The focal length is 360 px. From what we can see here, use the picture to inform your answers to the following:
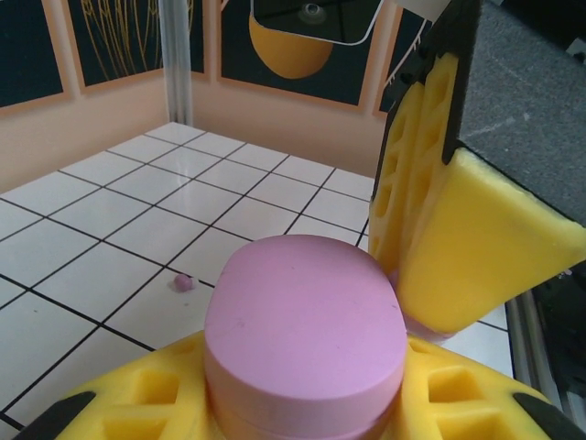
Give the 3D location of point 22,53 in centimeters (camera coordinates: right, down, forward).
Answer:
(-38.3, -24.0, 51.1)

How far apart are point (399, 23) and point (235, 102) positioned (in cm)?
37.0

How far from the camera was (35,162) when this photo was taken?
0.572 metres

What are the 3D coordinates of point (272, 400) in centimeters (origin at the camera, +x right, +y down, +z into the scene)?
(-0.3, 2.7, 5.5)

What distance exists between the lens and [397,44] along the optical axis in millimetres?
634

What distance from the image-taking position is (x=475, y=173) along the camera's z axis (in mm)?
70

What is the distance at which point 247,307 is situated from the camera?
0.224 ft

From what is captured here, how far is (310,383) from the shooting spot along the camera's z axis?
0.183 feet

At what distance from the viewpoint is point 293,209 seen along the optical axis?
1.894 ft

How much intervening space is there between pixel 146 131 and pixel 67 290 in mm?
485

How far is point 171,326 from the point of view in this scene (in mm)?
370

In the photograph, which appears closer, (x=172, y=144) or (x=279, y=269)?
(x=279, y=269)

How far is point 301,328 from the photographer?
0.211 feet

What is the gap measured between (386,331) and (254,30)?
0.767 meters

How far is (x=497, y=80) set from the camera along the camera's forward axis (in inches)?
2.94

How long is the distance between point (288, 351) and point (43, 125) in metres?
0.665

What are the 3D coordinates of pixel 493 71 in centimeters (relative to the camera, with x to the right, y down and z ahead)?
(4.2, -3.1, 7.5)

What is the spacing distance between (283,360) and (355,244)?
0.471m

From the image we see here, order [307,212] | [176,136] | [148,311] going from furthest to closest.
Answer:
1. [176,136]
2. [307,212]
3. [148,311]

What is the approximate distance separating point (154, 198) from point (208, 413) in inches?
21.27

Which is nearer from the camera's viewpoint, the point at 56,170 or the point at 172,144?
the point at 56,170

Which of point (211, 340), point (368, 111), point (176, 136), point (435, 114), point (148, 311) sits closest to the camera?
point (211, 340)

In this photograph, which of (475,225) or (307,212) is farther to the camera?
(307,212)
